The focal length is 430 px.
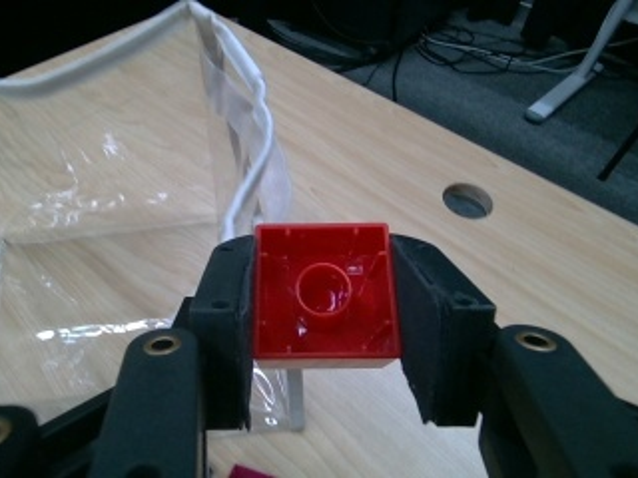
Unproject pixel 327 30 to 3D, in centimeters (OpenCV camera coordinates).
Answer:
(3.3, -84.8, 176.6)

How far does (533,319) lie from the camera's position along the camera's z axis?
36.8 cm

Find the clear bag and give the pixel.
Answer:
[102, 188]

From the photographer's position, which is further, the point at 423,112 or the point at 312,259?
the point at 423,112

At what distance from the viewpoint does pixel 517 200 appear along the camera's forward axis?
0.45 metres

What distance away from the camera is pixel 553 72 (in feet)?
5.98

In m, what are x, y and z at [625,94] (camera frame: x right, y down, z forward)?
(1.171, -0.556, 1.756)

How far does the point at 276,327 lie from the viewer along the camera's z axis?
3.79 inches

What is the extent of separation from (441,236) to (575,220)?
137 millimetres

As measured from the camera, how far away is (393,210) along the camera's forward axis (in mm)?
433

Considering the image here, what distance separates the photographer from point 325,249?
107mm

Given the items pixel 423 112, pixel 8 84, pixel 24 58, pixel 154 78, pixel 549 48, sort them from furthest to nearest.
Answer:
1. pixel 549 48
2. pixel 423 112
3. pixel 24 58
4. pixel 154 78
5. pixel 8 84

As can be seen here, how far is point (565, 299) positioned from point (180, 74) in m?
0.50

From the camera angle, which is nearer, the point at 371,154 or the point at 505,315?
the point at 505,315

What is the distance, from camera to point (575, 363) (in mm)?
65

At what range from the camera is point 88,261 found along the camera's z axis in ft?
1.21

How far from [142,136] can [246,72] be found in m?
0.31

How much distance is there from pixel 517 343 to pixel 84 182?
45.7 cm
